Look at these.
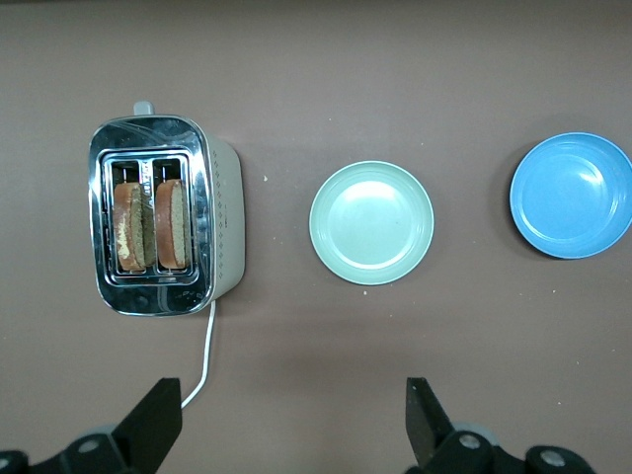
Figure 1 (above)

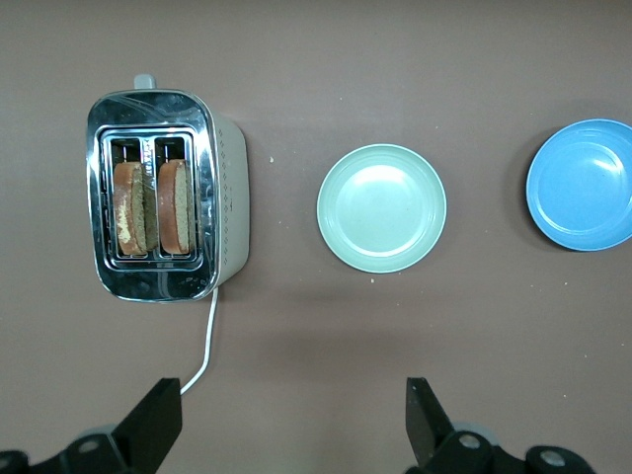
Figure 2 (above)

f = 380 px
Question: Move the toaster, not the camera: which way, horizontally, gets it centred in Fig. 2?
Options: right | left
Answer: right

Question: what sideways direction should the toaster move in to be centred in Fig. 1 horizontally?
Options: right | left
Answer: right

